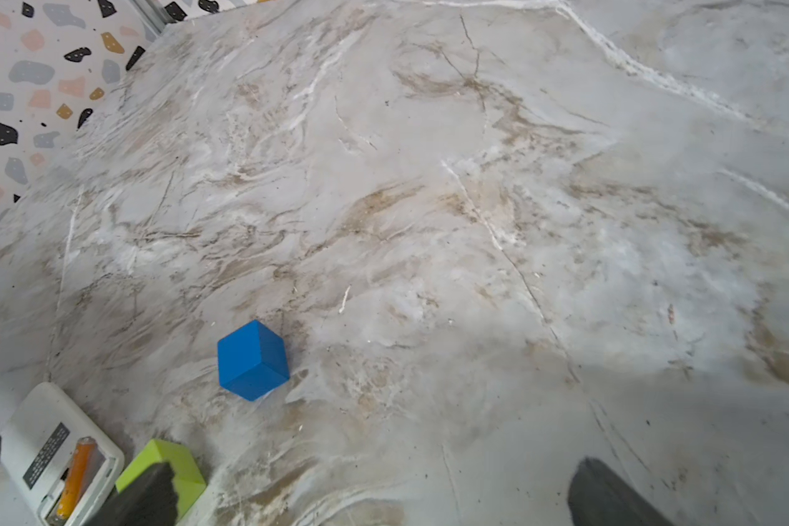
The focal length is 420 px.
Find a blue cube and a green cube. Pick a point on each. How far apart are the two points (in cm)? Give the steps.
Blue cube: pixel (253, 365), depth ≈ 24.1 cm
Green cube: pixel (190, 485), depth ≈ 23.7 cm
Difference in the image plane ≈ 7.0 cm
Depth difference = 24.1 − 23.7 = 0.4 cm
Straight-line distance = √(difference in the image plane² + depth difference²) = √(7.0² + 0.4²) = 7.0 cm
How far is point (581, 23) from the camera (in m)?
0.327
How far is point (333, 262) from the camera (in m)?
0.299
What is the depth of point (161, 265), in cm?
38.3
